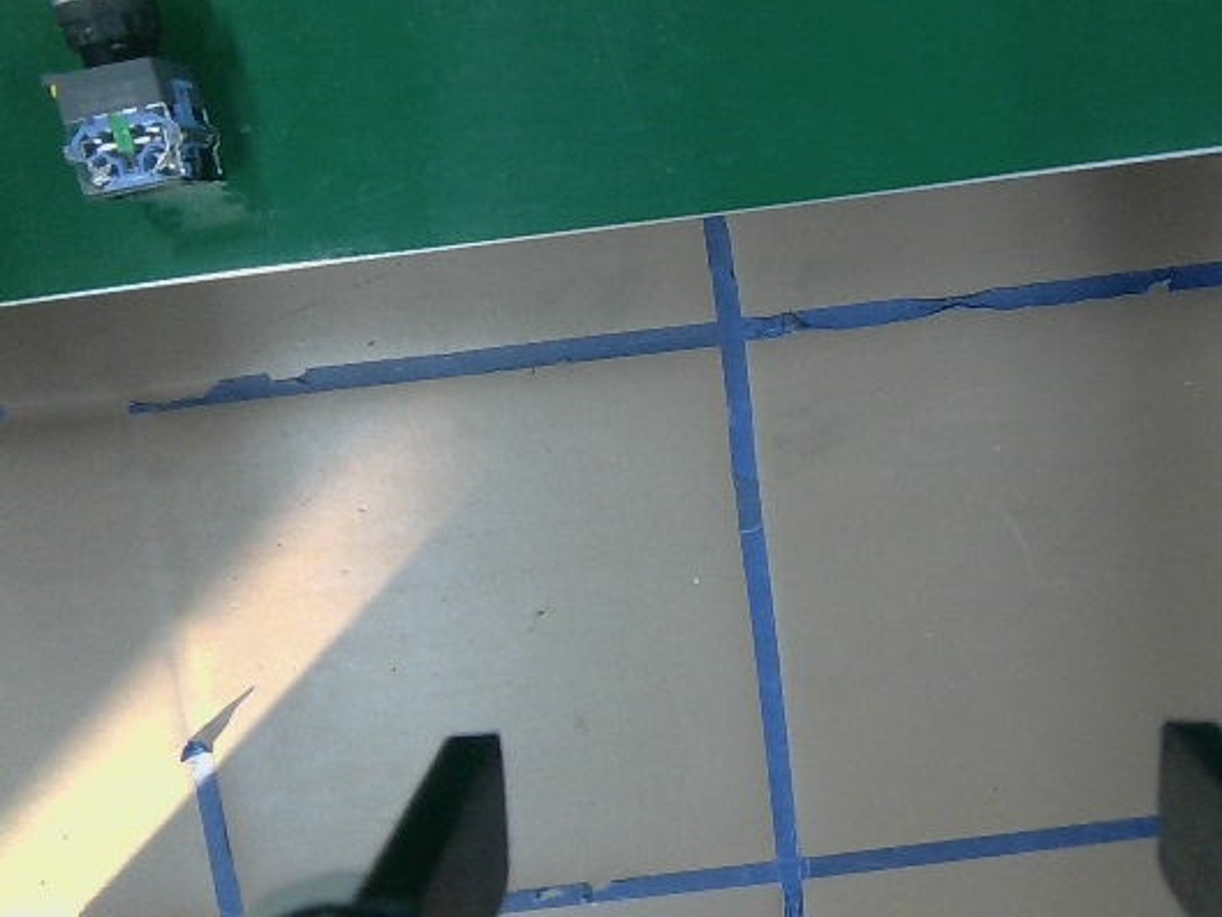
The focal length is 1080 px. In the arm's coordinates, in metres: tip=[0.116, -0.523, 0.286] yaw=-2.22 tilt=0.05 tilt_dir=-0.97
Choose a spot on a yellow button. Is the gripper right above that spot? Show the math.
Yellow button: at (114, 68)
Where the gripper would land: (765, 458)
Error right in the image ≈ -0.205 m
Error up in the image ≈ 0.143 m
Image right, in the arm's axes = (cos(yaw), sin(yaw)) = (cos(-2.22), sin(-2.22)) = (-0.605, -0.797)
Image up, in the arm's axes = (-sin(yaw), cos(yaw)) = (0.797, -0.605)
Move = error right × image right + error up × image up = -0.205 × (-0.605, -0.797) + 0.143 × (0.797, -0.605) = (0.238, 0.077) m
New position = tip + move = (0.116, -0.523) + (0.238, 0.077) = (0.354, -0.446) m
Distance to move = √(0.238² + 0.077²) = 0.250 m
Lined up (within 0.02 m)? 0.250 ≥ 0.02, so no
